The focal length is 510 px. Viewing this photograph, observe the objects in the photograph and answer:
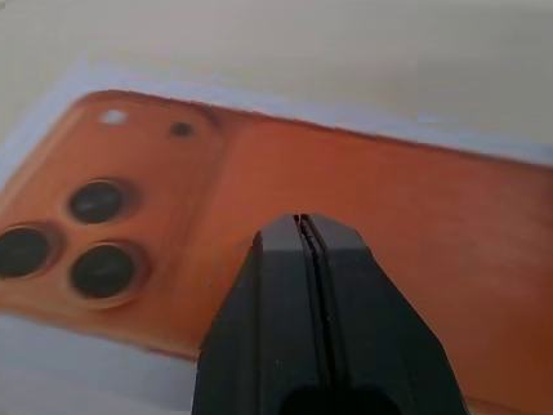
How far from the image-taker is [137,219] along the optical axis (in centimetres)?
11.9

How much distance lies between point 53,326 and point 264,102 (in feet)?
0.295

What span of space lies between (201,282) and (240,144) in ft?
0.153

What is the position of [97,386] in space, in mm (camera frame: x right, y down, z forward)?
(-31, 31, 89)

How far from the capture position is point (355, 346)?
64 mm

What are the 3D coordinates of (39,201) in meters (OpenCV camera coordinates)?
(-0.057, -0.001, 0.120)

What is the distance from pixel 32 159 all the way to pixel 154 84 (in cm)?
4.5

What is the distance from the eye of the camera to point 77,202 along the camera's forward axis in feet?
0.396

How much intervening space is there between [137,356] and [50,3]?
200mm

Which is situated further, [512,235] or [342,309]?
[512,235]

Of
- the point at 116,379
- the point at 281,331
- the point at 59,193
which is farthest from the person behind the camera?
the point at 59,193

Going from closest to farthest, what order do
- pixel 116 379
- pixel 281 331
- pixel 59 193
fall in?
pixel 281 331 → pixel 116 379 → pixel 59 193

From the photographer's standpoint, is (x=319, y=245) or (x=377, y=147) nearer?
(x=319, y=245)

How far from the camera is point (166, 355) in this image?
0.095m

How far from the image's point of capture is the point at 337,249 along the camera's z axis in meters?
0.078

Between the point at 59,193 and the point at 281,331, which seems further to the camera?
the point at 59,193

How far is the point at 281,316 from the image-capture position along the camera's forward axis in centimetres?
6.7

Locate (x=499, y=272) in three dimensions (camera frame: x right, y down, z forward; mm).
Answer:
(50, 15, 117)

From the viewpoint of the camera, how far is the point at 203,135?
0.141 m

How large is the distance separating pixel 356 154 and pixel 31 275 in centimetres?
8.5

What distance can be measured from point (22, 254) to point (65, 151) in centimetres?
3.5

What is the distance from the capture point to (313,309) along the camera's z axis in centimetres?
6.8

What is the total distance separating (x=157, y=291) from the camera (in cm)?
10.5
